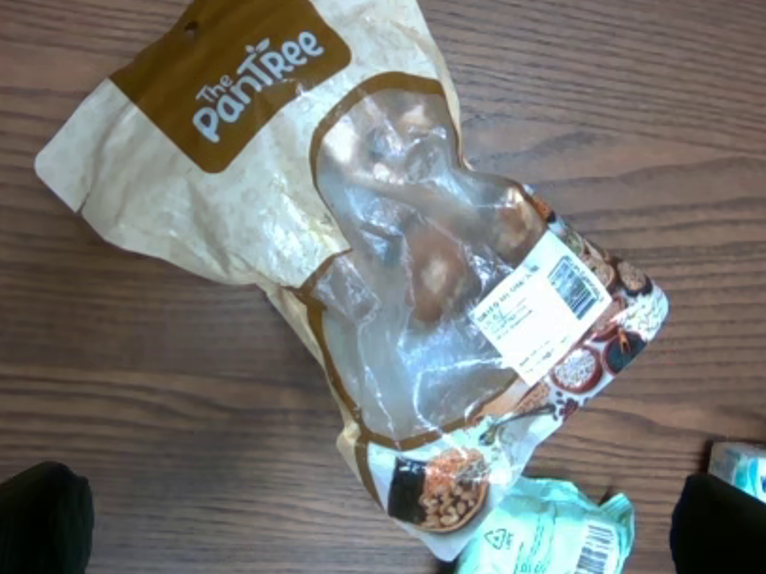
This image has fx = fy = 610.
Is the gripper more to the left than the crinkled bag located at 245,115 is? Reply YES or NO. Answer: NO
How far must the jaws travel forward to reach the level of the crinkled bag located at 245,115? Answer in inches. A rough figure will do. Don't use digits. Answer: Five inches
